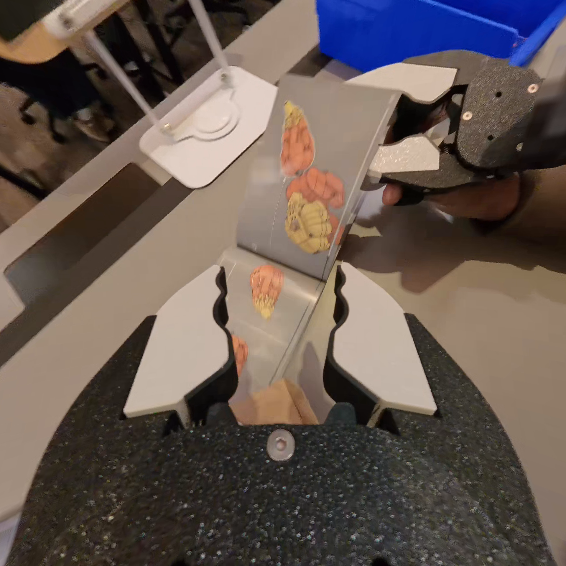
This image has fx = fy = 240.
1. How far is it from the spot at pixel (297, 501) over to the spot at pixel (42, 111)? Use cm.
approx. 285.4 centimetres
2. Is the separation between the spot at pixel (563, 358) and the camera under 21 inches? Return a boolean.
true
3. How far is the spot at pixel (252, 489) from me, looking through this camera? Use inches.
approx. 1.7 inches
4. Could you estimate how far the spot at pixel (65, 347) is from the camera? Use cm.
approx. 30.6 centimetres
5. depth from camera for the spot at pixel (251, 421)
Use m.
approx. 0.252 metres
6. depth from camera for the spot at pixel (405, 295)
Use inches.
approx. 10.9 inches
